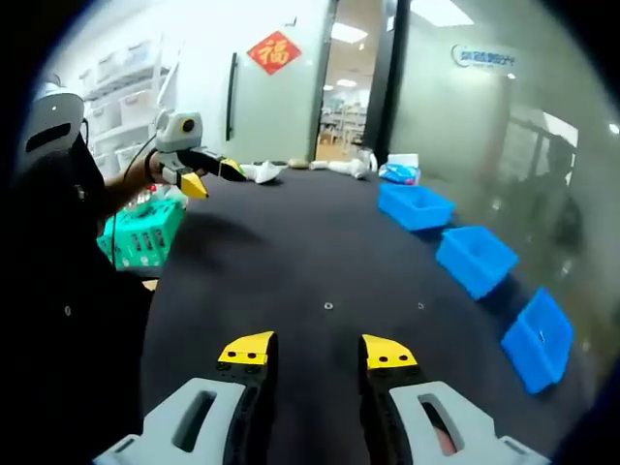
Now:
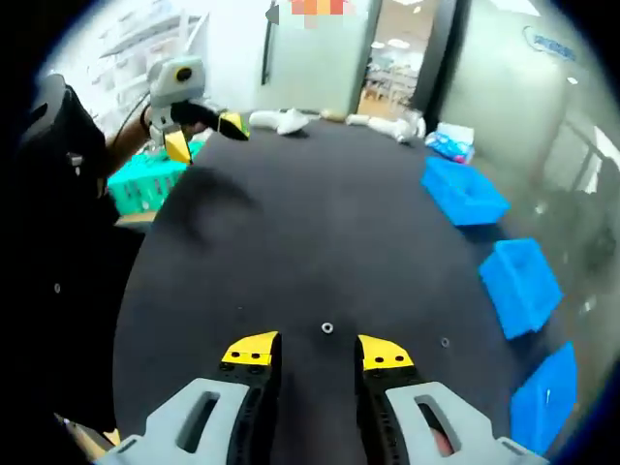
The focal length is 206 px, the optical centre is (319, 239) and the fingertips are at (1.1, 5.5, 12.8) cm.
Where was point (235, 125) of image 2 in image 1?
[235, 169]
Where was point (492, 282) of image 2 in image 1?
[449, 263]
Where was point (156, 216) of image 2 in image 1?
[167, 256]
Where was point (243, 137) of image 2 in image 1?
[242, 178]
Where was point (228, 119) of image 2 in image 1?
[228, 164]
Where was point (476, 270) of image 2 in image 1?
[434, 259]
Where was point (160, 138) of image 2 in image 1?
[174, 177]
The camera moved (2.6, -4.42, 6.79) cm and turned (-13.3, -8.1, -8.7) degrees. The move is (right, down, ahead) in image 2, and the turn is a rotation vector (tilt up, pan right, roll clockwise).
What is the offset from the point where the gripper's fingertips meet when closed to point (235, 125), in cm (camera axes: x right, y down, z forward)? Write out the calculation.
Same point in image 1: (235, 169)
Lens distortion: too large to triangulate
Estimated depth ≈ 20.1 cm
Right of the camera ≈ -9.9 cm
Down from the camera ≈ -13.5 cm
Offset = (right, down, depth) - fingertips = (-9.9, -13.5, 20.1) - (1.1, 5.5, 12.8) = (-11.0, -19.0, 7.3) cm
If I closed now, would that point be between the fingertips? no
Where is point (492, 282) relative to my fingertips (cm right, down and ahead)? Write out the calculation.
Same point in image 1: (449, 263)
Lens distortion: too large to triangulate
Estimated depth ≈ 18.6 cm
Right of the camera ≈ 21.8 cm
Down from the camera ≈ 5.4 cm
Offset = (right, down, depth) - fingertips = (21.8, 5.4, 18.6) - (1.1, 5.5, 12.8) = (20.7, -0.1, 5.8) cm
If I closed now, would that point be between the fingertips? no
